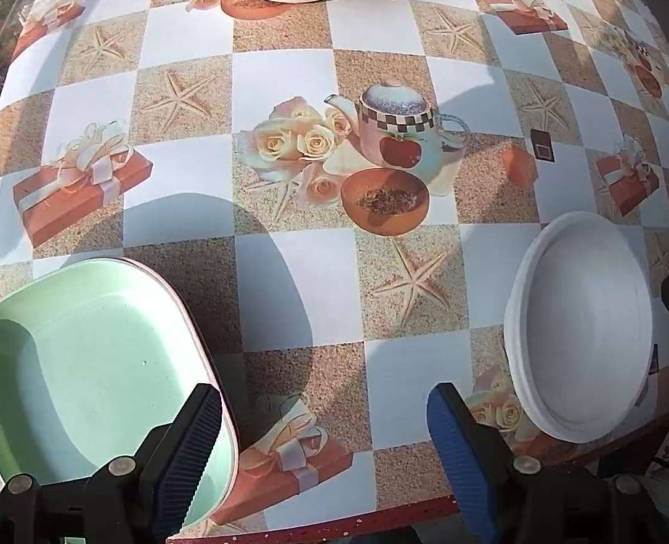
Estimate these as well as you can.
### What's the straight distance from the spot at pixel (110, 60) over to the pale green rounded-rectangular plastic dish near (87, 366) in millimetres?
~200 mm.

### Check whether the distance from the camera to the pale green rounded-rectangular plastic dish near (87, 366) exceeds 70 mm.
Yes.

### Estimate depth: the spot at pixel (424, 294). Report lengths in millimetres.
~209 mm.

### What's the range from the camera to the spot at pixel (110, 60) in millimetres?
~197 mm.

